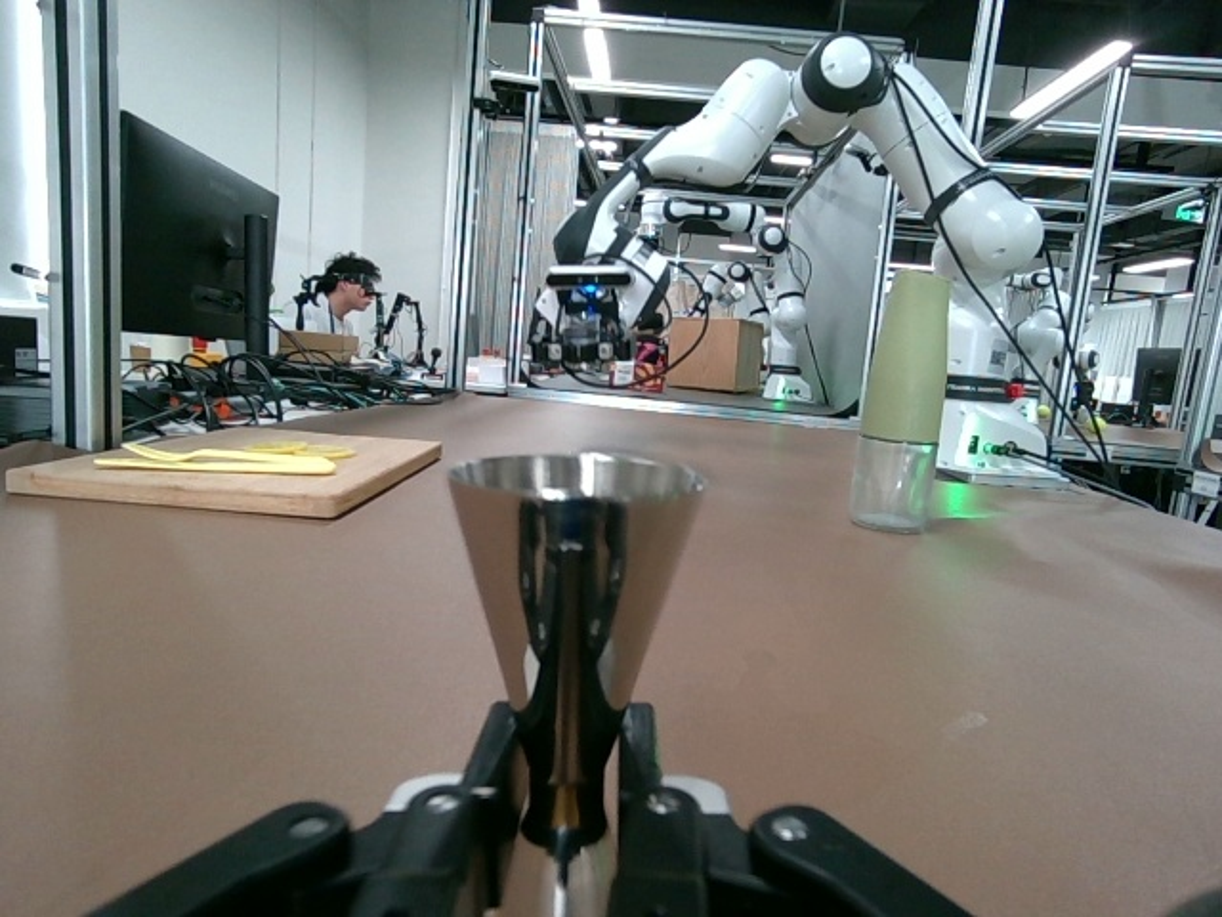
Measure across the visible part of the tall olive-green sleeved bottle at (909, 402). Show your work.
True size ≈ 6.6 cm
Edges: (866, 396), (942, 407)
Apparent size = sqrt((942 - 866)^2 + (407 - 396)^2) = 77 px
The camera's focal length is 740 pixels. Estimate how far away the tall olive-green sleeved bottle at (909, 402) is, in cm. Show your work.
Distance from the camera = focal length * true size / apparent size = 740 * 6.6 / 77 = 63.4 cm
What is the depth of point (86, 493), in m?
0.532
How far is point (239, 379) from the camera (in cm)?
117.6
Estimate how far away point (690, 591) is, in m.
0.446
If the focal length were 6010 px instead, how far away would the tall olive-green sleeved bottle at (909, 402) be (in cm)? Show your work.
Distance from the camera = focal length * true size / apparent size = 6010 * 6.6 / 77 = 515.1 cm
